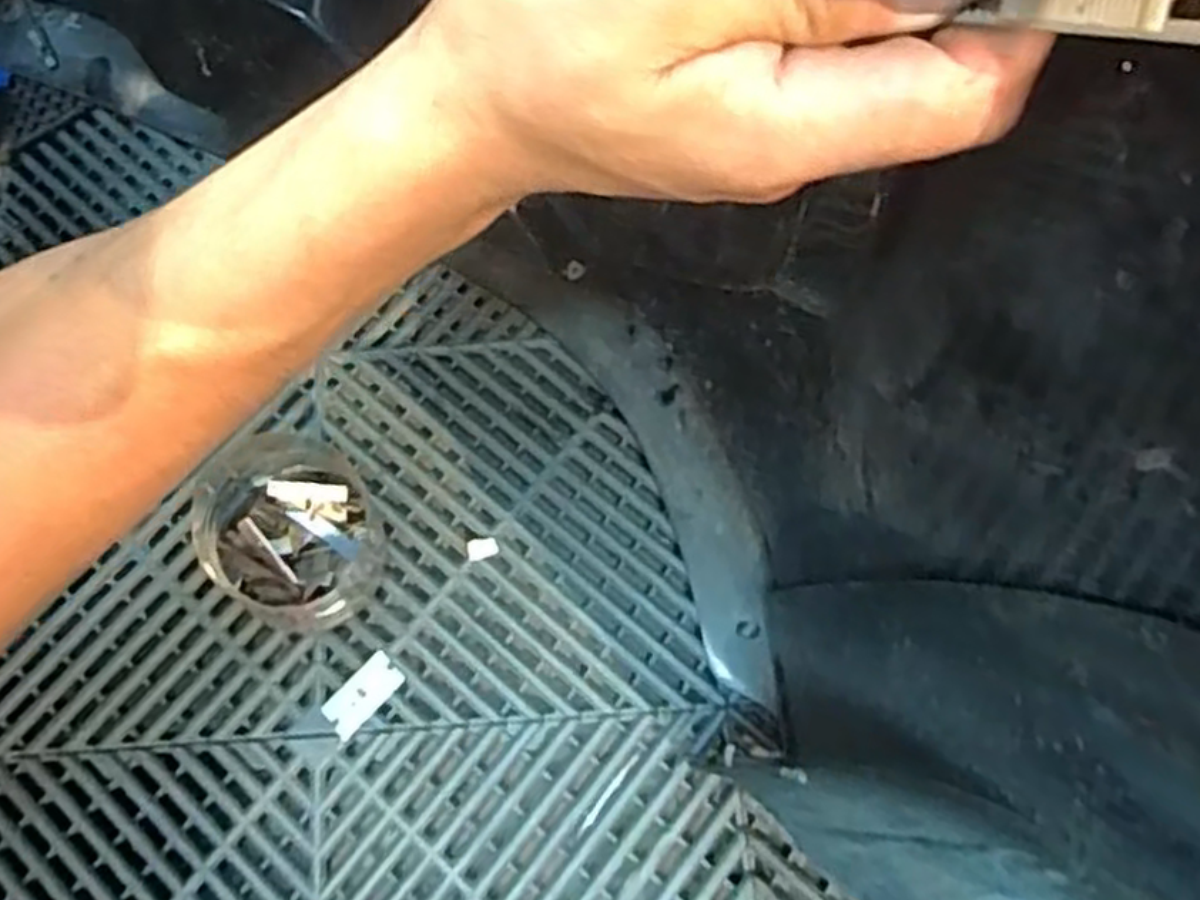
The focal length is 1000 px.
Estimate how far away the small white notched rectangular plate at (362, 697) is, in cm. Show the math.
Endpoints: (395, 663), (330, 728)
Physical span ≈ 4.5 cm
Span in pixels = √((395 − 330)² + (728 − 663)²) = 92 px
Depth = focal length × physical span / span in pixels = 1000 × 4.5 / 92 = 48.9 cm
